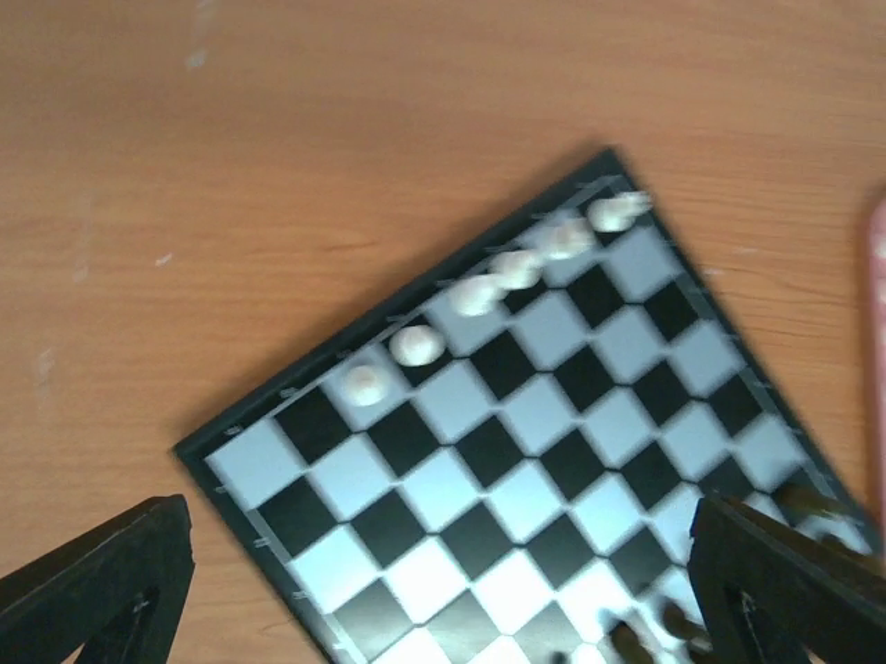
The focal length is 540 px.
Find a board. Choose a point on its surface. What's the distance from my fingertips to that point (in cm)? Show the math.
Where the fingertips would meet: at (441, 529), depth: about 9.5 cm
Board: at (487, 515), depth: about 27.3 cm
Ahead = object depth - fingertip depth = 27.3 - 9.5 = 17.8 cm
Right of the fingertips: about 2.5 cm
Down from the fingertips: about 5.7 cm
Distance = sqrt(ahead^2 + right^2 + down^2) = sqrt(17.8^2 + 2.5^2 + 5.7^2) = 18.9 cm
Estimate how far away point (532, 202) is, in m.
0.287
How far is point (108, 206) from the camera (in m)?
0.271
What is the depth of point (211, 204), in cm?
27.9
